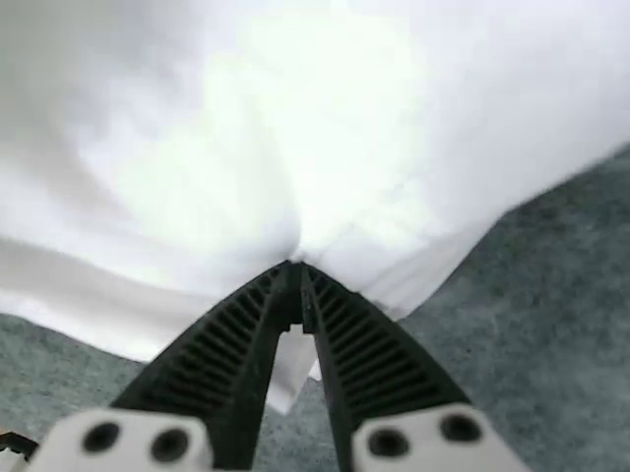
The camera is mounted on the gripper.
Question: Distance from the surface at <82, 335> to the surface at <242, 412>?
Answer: Around 9.2 cm.

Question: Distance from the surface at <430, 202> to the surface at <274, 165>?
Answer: Around 4.0 cm.

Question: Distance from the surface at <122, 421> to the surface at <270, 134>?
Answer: Around 6.8 cm.

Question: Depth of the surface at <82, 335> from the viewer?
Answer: The depth is 15.5 cm.

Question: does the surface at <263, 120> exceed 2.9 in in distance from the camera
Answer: Yep

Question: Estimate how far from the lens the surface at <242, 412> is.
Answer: 9.0 cm from the camera.

